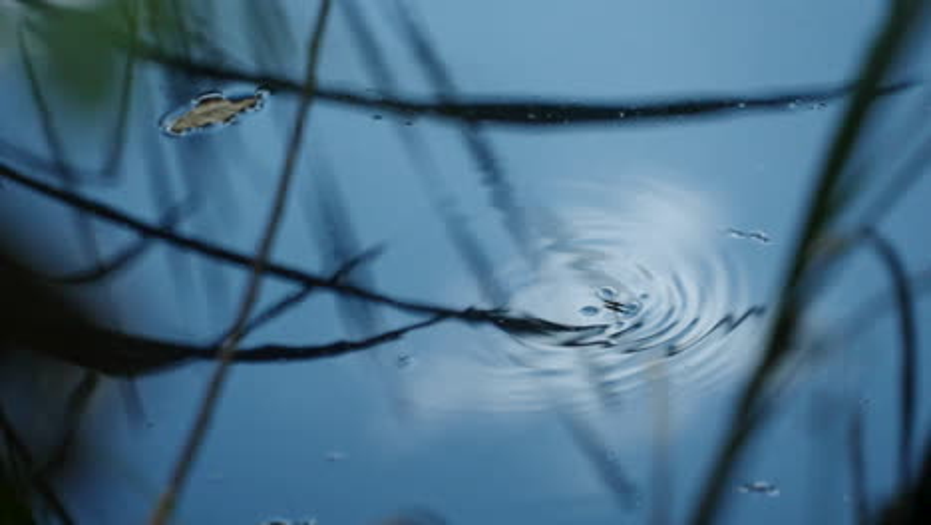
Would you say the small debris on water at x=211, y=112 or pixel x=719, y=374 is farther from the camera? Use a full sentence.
Looking at the small debris on water at x=211, y=112 and pixel x=719, y=374, the one further back is the small debris on water at x=211, y=112.
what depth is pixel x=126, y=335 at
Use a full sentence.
From where the picture was taken, pixel x=126, y=335 is about 55.6 cm away.
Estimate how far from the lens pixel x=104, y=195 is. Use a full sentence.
The distance from the camera to pixel x=104, y=195 is 60.9 cm.
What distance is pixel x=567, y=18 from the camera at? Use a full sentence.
Pixel x=567, y=18 has a depth from the camera of 66.6 cm.
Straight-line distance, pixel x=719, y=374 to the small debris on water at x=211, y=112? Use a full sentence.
From pixel x=719, y=374 to the small debris on water at x=211, y=112 it is 20.8 cm.
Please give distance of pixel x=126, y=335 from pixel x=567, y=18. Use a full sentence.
A straight line from pixel x=126, y=335 to pixel x=567, y=18 would be 20.4 cm long.
